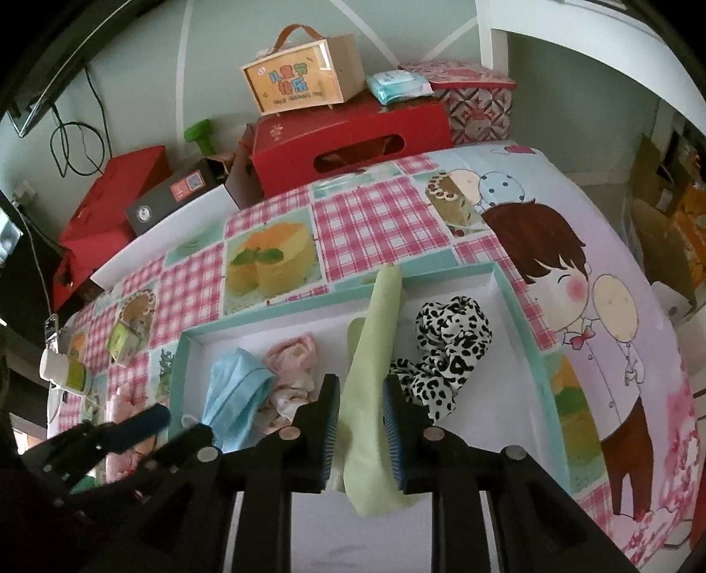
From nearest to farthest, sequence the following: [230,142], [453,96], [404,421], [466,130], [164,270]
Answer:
[404,421] → [164,270] → [453,96] → [466,130] → [230,142]

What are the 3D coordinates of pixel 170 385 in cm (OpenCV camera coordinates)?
(-16.6, 6.7, 19.3)

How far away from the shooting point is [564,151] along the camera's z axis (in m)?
0.642

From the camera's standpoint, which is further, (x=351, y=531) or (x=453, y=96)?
(x=453, y=96)

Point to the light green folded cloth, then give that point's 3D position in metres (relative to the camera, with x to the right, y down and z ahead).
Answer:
(369,388), at (0.007, 0.046, 0.157)

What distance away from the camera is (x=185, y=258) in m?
0.318

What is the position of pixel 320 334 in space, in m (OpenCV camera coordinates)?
(-0.030, 0.019, 0.219)

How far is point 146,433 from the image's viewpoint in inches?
4.85

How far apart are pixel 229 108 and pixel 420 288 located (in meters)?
0.612

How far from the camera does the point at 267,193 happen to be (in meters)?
0.384

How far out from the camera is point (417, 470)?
62 mm

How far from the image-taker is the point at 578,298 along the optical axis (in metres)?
0.175

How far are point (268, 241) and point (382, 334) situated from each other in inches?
7.51

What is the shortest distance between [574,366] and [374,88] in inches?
19.19

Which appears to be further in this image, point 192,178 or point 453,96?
point 453,96

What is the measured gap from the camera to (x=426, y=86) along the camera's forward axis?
1.046ft

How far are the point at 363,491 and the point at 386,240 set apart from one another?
213mm

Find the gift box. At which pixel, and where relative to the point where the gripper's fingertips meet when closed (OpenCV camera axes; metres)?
(305, 84), offset (-0.092, -0.431, 0.213)

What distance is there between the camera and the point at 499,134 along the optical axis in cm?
43.0
